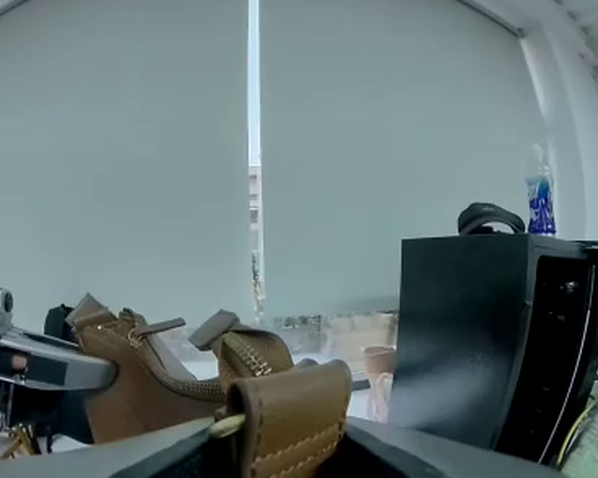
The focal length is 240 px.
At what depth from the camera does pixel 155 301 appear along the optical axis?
0.753m

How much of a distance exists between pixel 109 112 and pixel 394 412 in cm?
140.2

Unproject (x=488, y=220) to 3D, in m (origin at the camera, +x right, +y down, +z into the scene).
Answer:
(0.430, -0.061, 0.498)

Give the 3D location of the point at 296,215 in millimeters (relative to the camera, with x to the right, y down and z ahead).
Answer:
(-8, -80, 835)

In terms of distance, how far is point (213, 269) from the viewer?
795 millimetres

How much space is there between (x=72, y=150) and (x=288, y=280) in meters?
0.947

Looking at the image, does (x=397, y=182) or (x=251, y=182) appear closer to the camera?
(x=251, y=182)

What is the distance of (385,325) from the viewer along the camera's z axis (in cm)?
123.8

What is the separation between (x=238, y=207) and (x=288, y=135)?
30.0cm

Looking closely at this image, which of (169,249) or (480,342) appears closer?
(480,342)

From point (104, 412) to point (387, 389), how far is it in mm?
820

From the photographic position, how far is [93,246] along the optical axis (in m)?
0.717

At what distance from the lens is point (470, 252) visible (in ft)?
1.382

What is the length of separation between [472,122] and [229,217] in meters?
1.141

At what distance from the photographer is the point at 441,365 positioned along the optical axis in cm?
45.6

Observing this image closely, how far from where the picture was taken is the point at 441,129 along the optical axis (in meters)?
0.962

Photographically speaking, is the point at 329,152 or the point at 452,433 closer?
the point at 452,433

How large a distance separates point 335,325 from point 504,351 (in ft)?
3.125

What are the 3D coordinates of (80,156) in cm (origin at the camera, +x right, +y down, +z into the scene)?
(-78.1, -34.5, 71.5)

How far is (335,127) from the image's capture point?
2.869 feet

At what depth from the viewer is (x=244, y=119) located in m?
0.828
